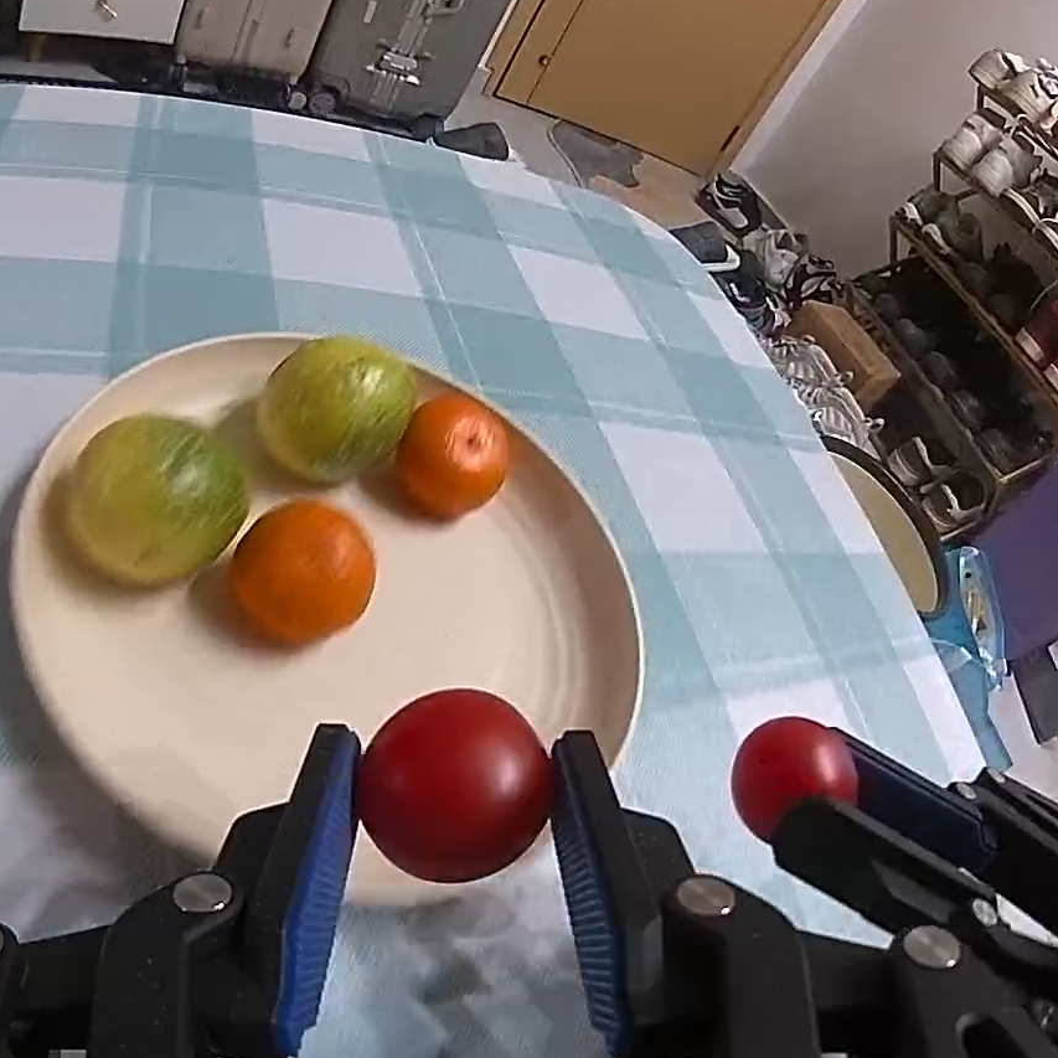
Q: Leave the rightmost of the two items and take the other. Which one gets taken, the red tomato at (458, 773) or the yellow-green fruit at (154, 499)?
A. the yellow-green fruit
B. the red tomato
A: A
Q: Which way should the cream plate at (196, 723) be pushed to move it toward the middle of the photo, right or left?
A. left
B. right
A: B
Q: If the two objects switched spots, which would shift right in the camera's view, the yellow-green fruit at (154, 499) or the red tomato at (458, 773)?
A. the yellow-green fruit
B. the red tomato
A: A
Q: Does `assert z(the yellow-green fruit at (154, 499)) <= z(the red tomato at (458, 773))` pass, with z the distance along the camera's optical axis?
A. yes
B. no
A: B
